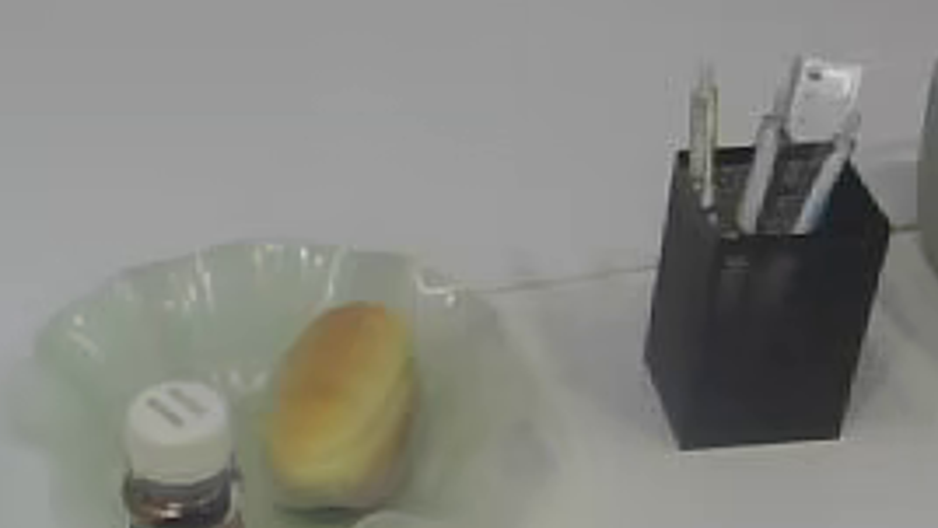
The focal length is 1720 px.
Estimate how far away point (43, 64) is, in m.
1.042
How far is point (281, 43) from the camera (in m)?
1.051
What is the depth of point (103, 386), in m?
0.758
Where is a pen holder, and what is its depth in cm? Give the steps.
Position in the image: (757, 316)
Edges: (742, 440), (788, 150)
Size in pixels = sqrt((788 - 742)**2 + (440 - 150)**2) = 294 px
True size ~ 12.5 cm
Distance = focal length * true size / size in pixels = 1720 * 12.5 / 294 = 73.1 cm
